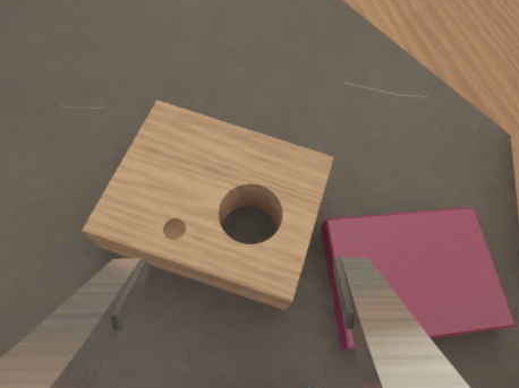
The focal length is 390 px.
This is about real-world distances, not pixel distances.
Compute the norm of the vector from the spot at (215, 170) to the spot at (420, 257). 0.09 metres.
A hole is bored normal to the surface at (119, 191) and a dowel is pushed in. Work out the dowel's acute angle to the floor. 90°.
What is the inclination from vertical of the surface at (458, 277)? 90°.
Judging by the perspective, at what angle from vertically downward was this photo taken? 23°.
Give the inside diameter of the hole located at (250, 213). 0.02 metres.
